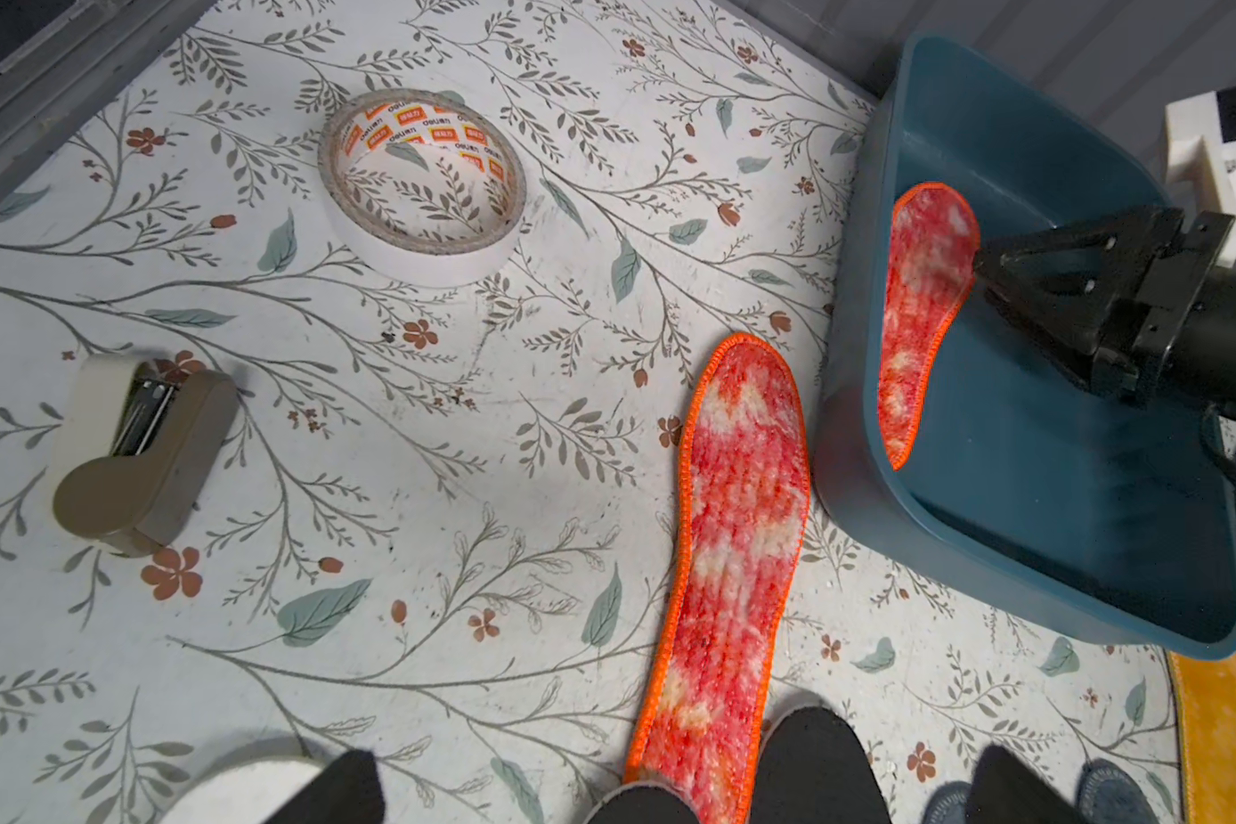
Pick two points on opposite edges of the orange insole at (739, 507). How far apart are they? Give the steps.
Actual size ~ 21.4 cm
Edges: (690, 803), (767, 344)
Apparent size = sqrt((767 - 690)**2 + (803 - 344)**2) = 465 px
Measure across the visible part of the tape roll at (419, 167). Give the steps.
Actual size ~ 9.4 cm
Edges: (402, 280), (439, 94)
Apparent size = sqrt((439 - 402)**2 + (280 - 94)**2) = 190 px
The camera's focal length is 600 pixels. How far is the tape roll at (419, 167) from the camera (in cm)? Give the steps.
Distance = focal length * actual size / apparent size = 600 * 9.4 / 190 = 29.7 cm
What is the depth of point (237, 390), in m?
0.240
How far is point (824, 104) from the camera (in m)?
0.447
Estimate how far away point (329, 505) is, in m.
0.238
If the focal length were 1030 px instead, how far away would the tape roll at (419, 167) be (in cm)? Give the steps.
Distance = focal length * actual size / apparent size = 1030 * 9.4 / 190 = 51.0 cm
